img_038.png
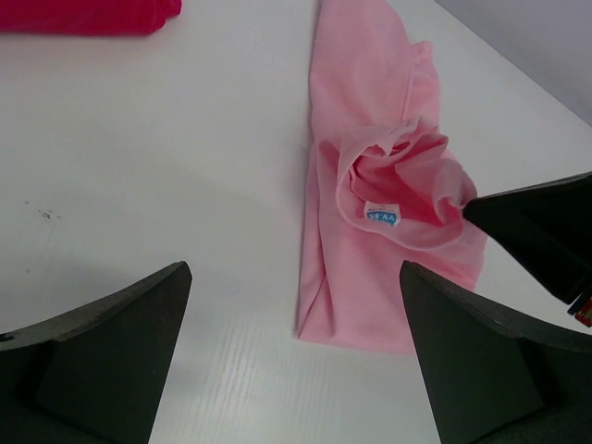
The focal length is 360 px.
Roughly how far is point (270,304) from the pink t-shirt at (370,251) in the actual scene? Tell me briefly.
8.6 cm
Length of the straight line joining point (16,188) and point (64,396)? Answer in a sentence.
That's roughly 19.0 cm.
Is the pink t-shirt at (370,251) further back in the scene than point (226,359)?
Yes.
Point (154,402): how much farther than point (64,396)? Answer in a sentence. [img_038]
The gap is 4.4 cm.
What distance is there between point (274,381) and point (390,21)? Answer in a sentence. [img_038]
That's roughly 35.4 cm.
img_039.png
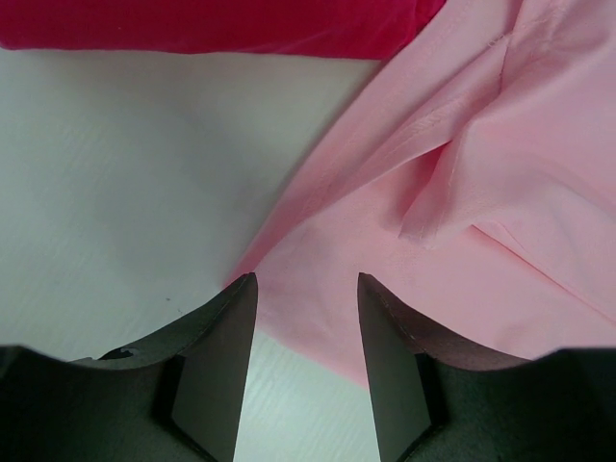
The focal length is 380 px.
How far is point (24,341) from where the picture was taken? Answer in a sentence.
It's roughly 16.1 cm from the lens.
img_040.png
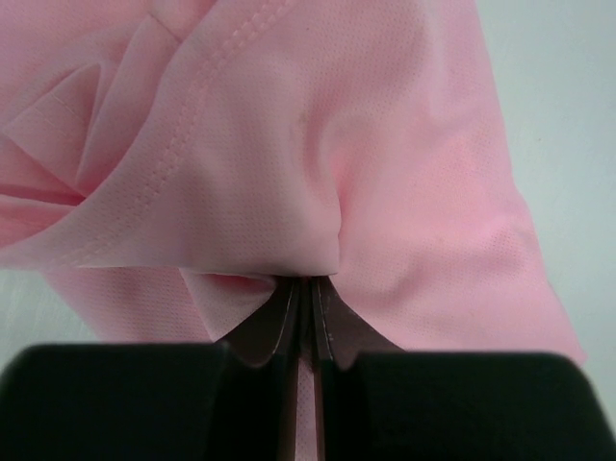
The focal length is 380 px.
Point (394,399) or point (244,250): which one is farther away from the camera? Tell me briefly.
Point (244,250), I'd say.
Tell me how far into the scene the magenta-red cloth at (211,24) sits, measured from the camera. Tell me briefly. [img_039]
Around 13.4 cm.
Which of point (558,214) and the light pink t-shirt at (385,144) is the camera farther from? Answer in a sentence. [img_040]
Point (558,214) is further away.
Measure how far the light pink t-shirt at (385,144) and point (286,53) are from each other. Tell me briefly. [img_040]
Looks like 4.8 cm.
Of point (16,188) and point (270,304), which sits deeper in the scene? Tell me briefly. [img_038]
Point (270,304).
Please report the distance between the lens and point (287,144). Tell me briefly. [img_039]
Somewhere near 17.6 cm.
